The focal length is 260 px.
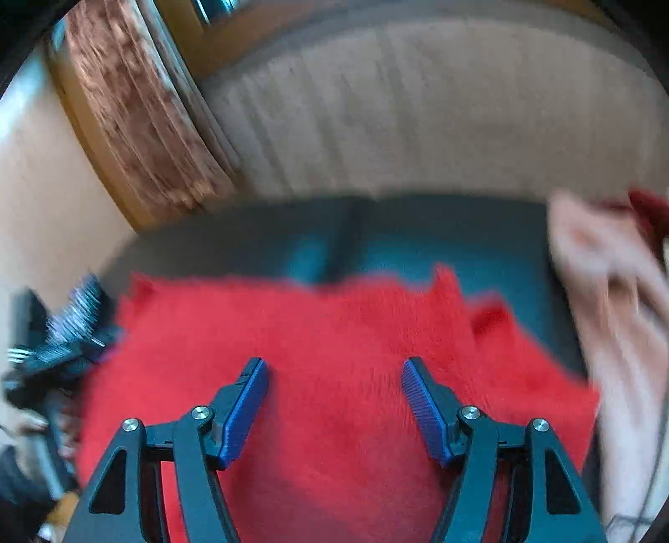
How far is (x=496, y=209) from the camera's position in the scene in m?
0.237

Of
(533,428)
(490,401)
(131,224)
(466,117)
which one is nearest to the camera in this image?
(533,428)

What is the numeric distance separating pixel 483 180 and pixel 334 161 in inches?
13.36

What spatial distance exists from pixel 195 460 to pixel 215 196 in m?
0.639

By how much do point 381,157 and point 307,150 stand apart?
7.21 inches

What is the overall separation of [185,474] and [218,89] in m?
0.729

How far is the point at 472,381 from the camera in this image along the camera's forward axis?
0.383ft

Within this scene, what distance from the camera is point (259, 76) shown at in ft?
1.347

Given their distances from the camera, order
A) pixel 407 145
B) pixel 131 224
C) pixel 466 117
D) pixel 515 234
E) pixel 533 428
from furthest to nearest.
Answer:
pixel 131 224
pixel 407 145
pixel 466 117
pixel 515 234
pixel 533 428

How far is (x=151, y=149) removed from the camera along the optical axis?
0.464m

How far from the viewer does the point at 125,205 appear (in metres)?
1.198

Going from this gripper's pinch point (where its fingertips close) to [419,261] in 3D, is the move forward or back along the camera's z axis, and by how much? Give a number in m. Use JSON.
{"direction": "forward", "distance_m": 0.092}

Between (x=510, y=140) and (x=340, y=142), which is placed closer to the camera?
(x=510, y=140)

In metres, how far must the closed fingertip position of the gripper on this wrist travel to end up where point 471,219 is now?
0.212

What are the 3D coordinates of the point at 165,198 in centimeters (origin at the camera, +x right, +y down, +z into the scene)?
(-49.1, -26.8, 59.6)

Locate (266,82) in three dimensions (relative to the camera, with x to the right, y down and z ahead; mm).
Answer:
(-153, -469, 422)

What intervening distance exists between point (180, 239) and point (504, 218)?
570mm

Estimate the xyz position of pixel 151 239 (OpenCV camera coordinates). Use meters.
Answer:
(-0.526, -0.145, 0.590)

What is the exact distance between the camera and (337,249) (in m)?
0.269

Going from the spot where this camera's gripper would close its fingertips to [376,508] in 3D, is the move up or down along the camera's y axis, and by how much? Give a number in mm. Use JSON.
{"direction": "down", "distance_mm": 65}

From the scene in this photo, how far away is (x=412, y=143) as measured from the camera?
0.446 meters

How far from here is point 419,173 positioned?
1.629ft

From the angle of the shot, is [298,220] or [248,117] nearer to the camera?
[298,220]

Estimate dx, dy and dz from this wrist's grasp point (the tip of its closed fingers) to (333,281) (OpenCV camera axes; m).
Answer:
(-0.002, -0.045, 0.108)

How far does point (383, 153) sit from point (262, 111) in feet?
1.014

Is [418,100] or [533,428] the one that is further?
[418,100]

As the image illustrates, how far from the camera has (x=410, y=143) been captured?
44.8 centimetres
